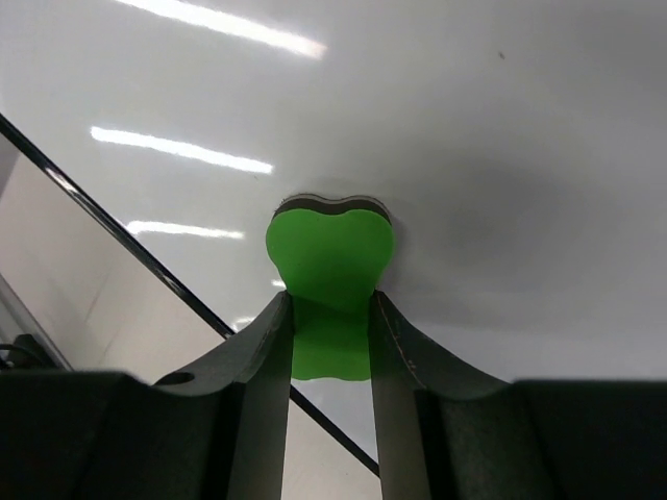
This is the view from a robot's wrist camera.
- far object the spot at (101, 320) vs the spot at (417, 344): spot at (101, 320)
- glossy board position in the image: (469, 156)
